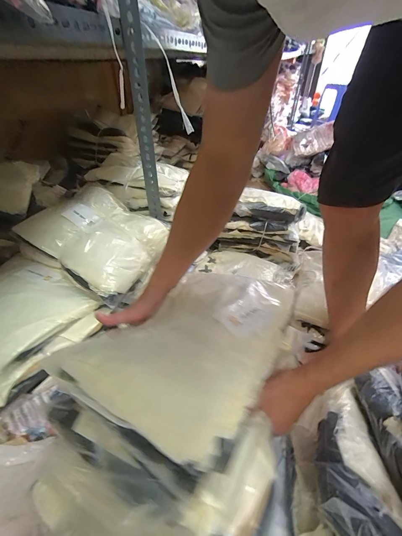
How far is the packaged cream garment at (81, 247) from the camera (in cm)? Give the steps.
Opposite edges: (26, 218), (125, 294)
Actual size ≈ 31.2 cm
Size in the image = √((125 − 26)² + (294 − 218)²) = 125 px
Focal length ≈ 250 px
Depth = focal length × actual size ÷ size in the image = 250 × 31.2 ÷ 125 = 62.4 cm
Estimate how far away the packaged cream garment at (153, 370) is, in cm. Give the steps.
Opposite edges: (287, 287), (174, 462)
Actual size ≈ 30.7 cm
Size in the image = √((287 − 174)² + (462 − 287)²) = 208 px
Depth = focal length × actual size ÷ size in the image = 250 × 30.7 ÷ 208 = 36.9 cm
